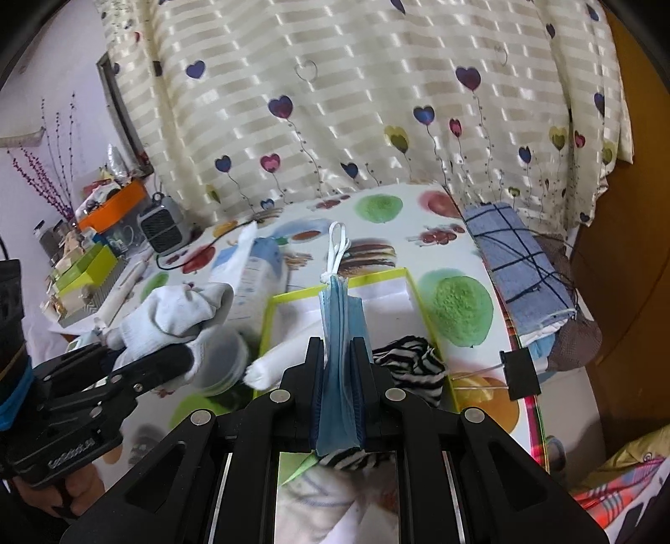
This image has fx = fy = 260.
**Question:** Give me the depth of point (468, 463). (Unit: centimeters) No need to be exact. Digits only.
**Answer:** 5

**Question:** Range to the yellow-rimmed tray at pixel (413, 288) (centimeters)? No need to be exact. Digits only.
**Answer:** 24

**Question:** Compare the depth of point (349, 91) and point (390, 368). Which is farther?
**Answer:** point (349, 91)

